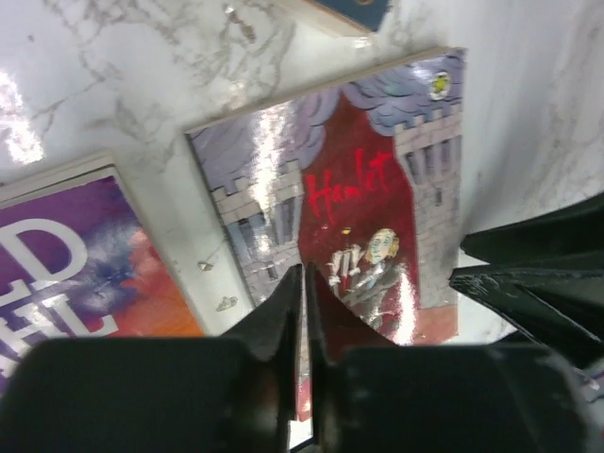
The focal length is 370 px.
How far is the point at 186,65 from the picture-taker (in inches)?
5.19

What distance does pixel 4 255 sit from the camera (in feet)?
0.36

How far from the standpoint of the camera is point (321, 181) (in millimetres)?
171

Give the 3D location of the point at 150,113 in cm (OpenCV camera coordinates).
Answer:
(-5.7, -4.1, 13.3)

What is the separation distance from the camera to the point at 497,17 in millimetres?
189

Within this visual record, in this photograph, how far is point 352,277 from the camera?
20.6 cm

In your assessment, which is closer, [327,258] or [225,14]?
[225,14]

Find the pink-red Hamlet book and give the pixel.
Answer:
[377,189]

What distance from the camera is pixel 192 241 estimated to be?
0.525 ft

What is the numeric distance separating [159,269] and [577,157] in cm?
30.5

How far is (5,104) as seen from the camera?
0.11m

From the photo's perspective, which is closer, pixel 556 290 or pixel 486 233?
pixel 556 290

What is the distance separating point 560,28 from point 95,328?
28.3 centimetres

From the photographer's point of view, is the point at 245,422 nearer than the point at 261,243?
Yes

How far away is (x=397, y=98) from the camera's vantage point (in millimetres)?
167

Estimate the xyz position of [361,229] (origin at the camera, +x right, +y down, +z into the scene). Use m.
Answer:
(0.028, 0.001, 0.194)

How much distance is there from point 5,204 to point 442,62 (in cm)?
17.5

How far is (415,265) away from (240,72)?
0.15 m

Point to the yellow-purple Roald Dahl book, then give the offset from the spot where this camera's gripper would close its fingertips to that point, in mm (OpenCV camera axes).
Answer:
[76,274], offset (-73, -4, -30)
